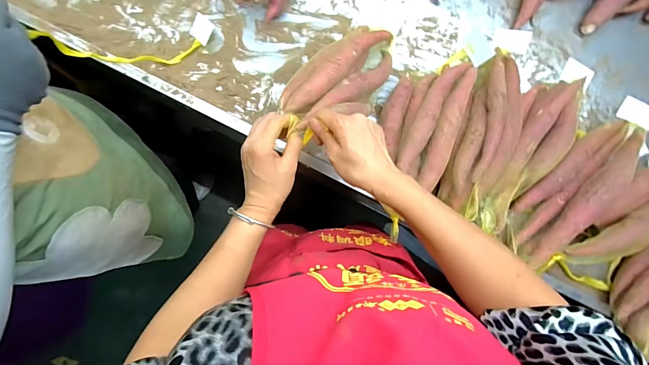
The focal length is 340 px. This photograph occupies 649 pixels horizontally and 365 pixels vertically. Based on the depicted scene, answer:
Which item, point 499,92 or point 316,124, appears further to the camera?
point 499,92

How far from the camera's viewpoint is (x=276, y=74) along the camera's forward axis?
2.034 feet

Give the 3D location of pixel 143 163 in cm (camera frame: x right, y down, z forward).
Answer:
(-35.4, -3.8, 66.9)

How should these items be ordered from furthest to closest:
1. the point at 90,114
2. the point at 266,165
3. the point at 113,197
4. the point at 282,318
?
the point at 90,114
the point at 113,197
the point at 266,165
the point at 282,318

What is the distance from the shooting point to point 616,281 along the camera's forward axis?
2.064ft

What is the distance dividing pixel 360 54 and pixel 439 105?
0.517ft

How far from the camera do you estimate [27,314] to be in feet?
3.814

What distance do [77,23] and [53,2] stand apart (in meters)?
0.057

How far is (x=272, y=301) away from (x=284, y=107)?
290 millimetres

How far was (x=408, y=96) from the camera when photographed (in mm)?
595

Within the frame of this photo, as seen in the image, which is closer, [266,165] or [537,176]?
[266,165]

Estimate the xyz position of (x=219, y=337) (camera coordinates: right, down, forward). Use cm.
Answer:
(-8.0, 11.8, 25.9)

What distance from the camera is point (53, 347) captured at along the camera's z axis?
4.043 ft

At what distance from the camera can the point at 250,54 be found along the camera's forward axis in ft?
2.027

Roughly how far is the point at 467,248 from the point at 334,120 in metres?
0.209

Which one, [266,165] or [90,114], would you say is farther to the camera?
[90,114]

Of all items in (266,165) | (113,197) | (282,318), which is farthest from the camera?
(113,197)

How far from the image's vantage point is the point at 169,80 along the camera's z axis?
594mm

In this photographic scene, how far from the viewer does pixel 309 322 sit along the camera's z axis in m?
0.265

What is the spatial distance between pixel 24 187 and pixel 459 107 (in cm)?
62.0

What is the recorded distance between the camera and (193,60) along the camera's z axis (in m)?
0.605

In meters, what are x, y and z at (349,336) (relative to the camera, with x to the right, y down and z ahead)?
(0.018, 0.110, 0.243)

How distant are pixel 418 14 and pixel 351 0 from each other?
130 millimetres
